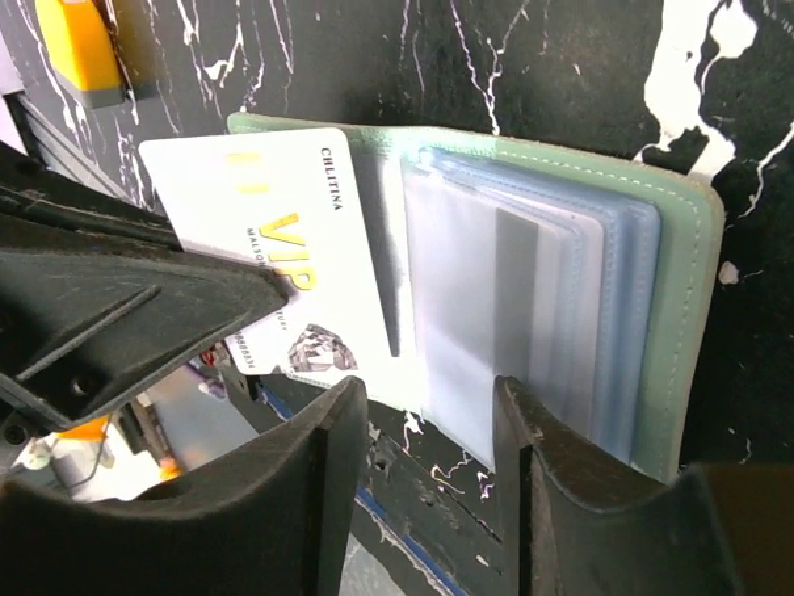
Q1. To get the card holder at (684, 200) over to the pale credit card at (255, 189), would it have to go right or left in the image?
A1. Left.

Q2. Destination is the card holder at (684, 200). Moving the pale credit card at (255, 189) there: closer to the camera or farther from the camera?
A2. Closer.

